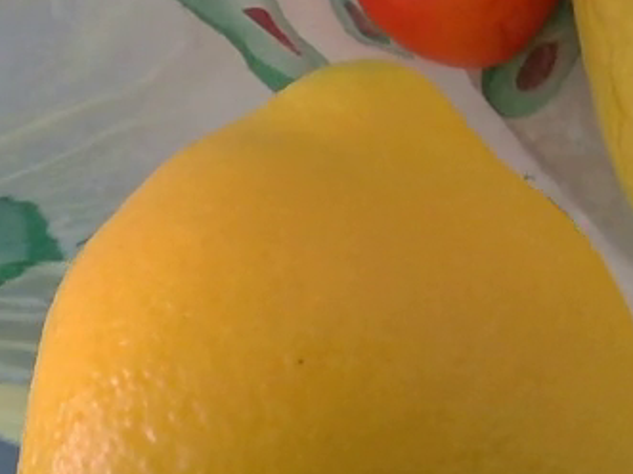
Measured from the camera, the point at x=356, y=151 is 7.4cm away.
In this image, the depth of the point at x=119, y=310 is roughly 6.9cm.
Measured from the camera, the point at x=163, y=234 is 7.2cm away.
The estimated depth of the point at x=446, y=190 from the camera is 7.4cm.
